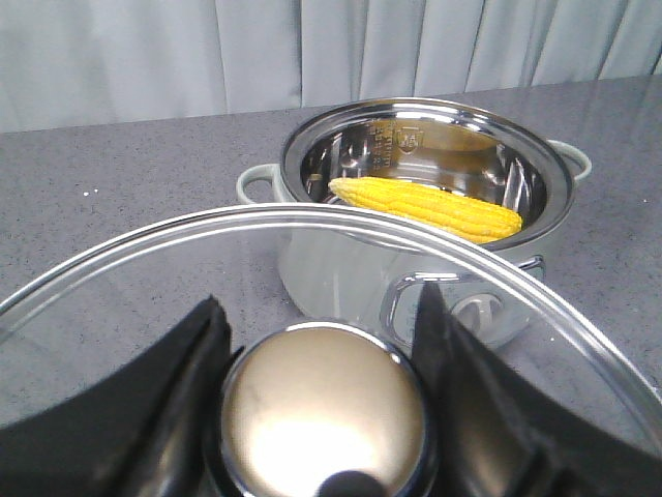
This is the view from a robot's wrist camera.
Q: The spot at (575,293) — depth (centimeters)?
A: Maybe 48.7 centimeters.
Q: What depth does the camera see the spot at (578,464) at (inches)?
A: 2.5 inches, roughly.
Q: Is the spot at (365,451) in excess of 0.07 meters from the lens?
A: Yes
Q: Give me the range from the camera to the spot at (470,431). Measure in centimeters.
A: 8.6 centimeters.
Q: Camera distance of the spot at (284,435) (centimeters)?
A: Close to 8.9 centimeters.
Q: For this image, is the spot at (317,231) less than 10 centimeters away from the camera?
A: No
